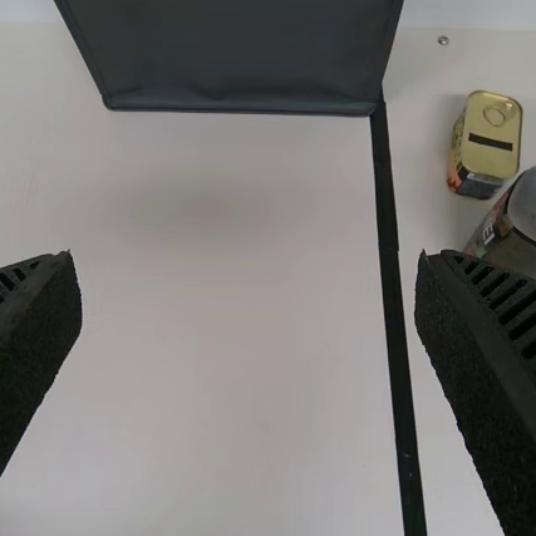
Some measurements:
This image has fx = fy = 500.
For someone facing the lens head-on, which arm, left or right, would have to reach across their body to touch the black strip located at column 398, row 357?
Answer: right
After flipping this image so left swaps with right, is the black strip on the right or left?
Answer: left
